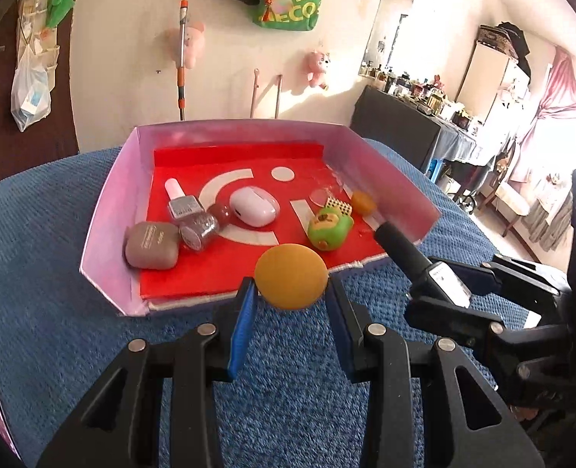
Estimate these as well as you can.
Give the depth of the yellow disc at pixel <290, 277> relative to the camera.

roughly 117 millimeters

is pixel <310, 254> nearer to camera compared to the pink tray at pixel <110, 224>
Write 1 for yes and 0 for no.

1

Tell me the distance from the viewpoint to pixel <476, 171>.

roughly 1583 millimeters

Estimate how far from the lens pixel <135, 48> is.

roughly 711 millimeters

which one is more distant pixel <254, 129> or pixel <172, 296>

pixel <254, 129>

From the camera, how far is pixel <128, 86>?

roughly 842 millimeters

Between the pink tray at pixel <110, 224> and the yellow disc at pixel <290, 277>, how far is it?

roughly 155 millimeters

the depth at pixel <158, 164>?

roughly 281 millimeters

